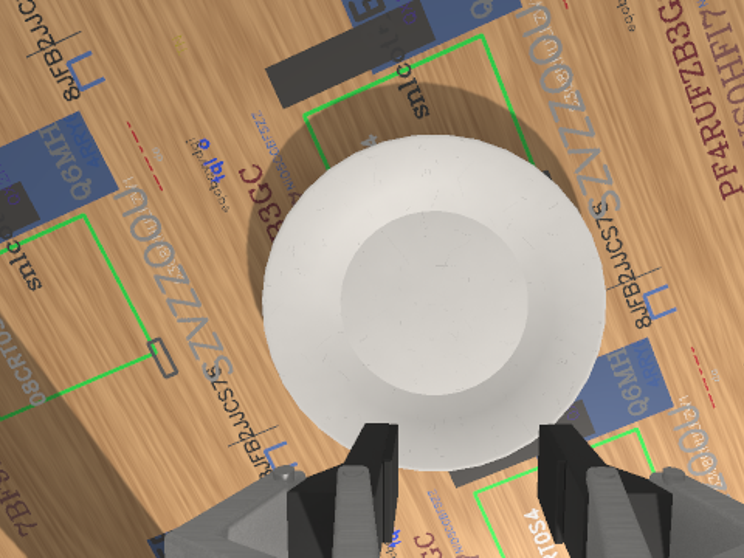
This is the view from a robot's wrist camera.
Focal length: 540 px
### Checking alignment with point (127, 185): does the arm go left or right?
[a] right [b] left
[b]

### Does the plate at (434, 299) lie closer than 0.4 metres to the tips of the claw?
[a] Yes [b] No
[a]

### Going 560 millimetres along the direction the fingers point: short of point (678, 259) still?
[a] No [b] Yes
[a]

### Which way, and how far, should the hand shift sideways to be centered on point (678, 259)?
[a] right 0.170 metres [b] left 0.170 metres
[a]

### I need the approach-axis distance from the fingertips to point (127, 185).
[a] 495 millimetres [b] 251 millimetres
[b]

